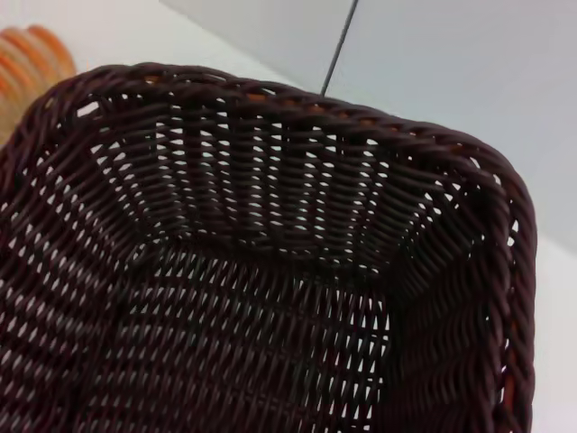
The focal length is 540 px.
estimated depth of the spot at (540, 109) (centimeters)	37.0
viewer distance to the spot at (104, 45) (centimeters)	45.8
range to the spot at (217, 45) (centimeters)	48.6
